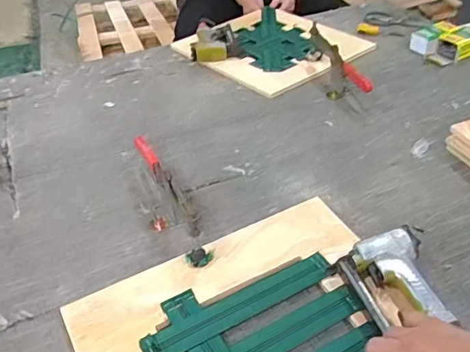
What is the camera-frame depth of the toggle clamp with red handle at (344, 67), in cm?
115.1
